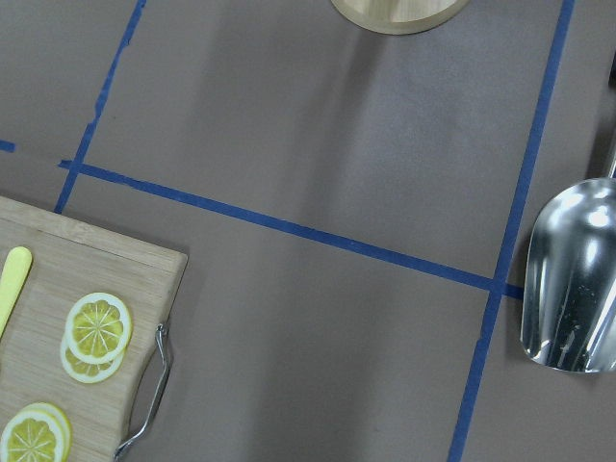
- the spot at pixel (53, 175) z distance from camera: 43 centimeters
- the spot at pixel (419, 68) distance from viewpoint: 41 centimeters
- depth reading for the spot at pixel (208, 182): 41 centimeters
- the spot at pixel (205, 311) depth estimate: 39 centimeters
- the spot at pixel (569, 114) depth: 38 centimeters
- the spot at pixel (228, 258) camera depth: 40 centimeters
